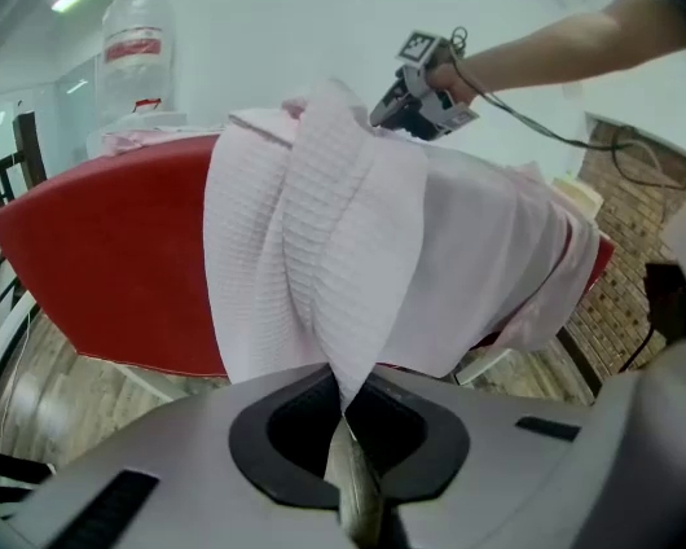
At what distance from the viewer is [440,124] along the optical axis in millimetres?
232

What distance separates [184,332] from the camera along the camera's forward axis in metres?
0.17

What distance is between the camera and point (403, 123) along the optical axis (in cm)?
28.7

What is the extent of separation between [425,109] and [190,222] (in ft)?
1.10

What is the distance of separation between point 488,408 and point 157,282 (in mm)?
228

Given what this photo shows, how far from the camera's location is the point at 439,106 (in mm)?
212

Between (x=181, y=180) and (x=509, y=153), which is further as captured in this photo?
(x=509, y=153)

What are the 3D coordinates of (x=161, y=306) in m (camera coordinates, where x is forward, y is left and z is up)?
(0.143, 0.170, -0.031)

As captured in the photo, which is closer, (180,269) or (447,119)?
(180,269)

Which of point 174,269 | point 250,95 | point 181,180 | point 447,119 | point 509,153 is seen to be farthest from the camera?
point 509,153

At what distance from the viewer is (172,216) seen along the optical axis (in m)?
0.10

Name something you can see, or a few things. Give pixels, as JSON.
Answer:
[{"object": "hanging cloth", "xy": [346, 225]}]

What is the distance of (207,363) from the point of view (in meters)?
0.20

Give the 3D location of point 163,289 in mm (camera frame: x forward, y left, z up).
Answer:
(134, 155, -14)

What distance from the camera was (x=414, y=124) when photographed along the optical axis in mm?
274

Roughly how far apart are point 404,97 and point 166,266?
379 millimetres

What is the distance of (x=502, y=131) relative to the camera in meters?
0.73
